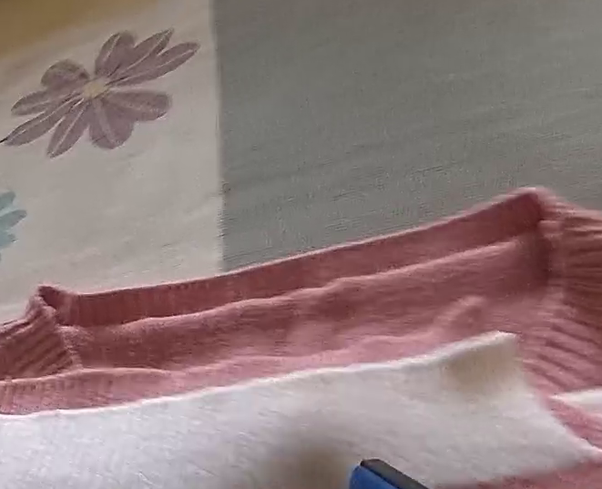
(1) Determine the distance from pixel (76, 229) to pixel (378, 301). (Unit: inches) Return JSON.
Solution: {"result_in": 5.7}
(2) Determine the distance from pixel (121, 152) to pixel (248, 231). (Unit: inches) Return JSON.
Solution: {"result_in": 3.6}
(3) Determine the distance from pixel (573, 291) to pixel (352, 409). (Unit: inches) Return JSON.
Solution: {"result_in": 3.3}
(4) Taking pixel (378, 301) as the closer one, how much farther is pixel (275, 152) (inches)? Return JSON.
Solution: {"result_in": 2.7}
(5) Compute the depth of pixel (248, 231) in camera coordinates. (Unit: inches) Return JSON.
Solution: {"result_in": 10.3}
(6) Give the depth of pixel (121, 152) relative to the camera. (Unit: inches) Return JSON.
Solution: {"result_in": 12.4}
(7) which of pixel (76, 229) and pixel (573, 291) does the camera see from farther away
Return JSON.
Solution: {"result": "pixel (76, 229)"}
